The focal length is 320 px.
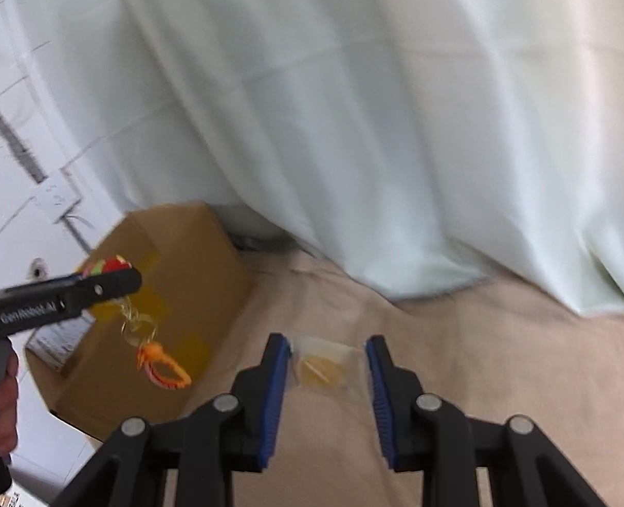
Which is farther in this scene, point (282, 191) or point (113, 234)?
point (113, 234)

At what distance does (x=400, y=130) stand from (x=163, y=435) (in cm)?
30.6

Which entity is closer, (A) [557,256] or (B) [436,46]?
(B) [436,46]

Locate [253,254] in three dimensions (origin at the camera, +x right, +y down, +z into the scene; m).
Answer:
(-0.101, 0.002, 0.541)

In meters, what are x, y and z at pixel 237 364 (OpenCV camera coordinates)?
(-0.097, 0.142, 0.383)

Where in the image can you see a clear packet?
(322, 366)

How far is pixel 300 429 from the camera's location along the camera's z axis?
29.2cm

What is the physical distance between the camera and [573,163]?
190 mm

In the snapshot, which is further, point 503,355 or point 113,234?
point 113,234

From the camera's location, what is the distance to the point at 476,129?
7.28 inches

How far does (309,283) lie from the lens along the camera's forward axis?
1.459 feet

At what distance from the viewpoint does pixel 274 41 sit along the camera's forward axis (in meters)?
0.248

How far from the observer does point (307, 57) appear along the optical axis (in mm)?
257

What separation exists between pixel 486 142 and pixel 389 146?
128 mm

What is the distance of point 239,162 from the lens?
0.348 m

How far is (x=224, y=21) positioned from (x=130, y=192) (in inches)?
12.23

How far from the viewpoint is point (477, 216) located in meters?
0.248

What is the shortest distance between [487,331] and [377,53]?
0.300 meters
